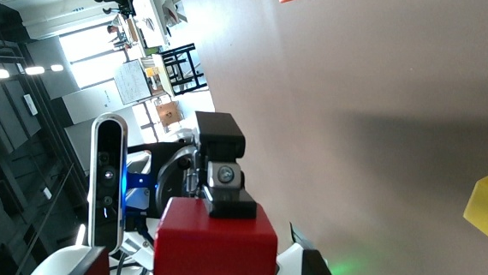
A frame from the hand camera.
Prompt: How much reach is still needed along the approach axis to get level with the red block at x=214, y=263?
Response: 6 mm or so.

